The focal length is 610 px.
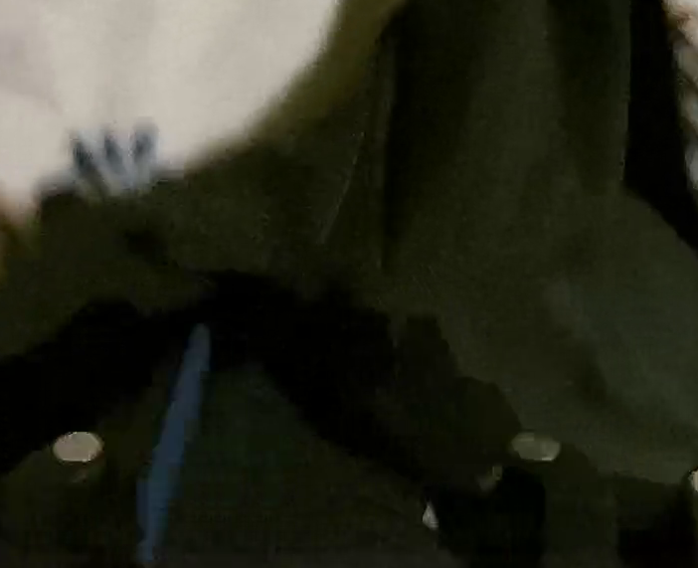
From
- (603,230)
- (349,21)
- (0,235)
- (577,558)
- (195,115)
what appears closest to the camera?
(577,558)

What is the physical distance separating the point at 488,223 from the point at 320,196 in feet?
0.171

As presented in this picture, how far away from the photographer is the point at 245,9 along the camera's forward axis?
0.151 m

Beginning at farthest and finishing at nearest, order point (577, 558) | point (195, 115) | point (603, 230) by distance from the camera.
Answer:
1. point (603, 230)
2. point (195, 115)
3. point (577, 558)

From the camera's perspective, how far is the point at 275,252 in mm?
143

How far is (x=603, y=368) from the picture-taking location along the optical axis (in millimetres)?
206

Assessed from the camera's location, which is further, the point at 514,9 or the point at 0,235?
the point at 514,9

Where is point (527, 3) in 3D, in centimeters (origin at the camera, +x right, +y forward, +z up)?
(5.8, 16.9, 8.5)

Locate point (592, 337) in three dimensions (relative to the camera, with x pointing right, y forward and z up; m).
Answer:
(0.086, 0.203, -0.022)

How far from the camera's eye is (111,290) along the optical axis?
0.124 m

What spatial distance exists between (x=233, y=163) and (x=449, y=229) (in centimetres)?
6.1

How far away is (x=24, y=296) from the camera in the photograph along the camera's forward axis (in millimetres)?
121

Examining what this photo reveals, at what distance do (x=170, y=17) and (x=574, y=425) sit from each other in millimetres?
183

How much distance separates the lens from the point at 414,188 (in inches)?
6.36

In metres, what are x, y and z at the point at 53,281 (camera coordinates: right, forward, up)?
(-0.065, 0.123, -0.001)

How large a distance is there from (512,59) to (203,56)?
3.49 inches

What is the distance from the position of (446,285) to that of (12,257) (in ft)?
0.375

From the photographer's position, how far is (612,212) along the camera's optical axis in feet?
0.688

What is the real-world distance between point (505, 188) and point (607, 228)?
0.062 m

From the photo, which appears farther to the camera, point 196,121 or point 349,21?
point 349,21

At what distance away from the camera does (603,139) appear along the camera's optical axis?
0.639ft

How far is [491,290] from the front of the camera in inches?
7.09

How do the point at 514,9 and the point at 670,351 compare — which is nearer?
the point at 514,9
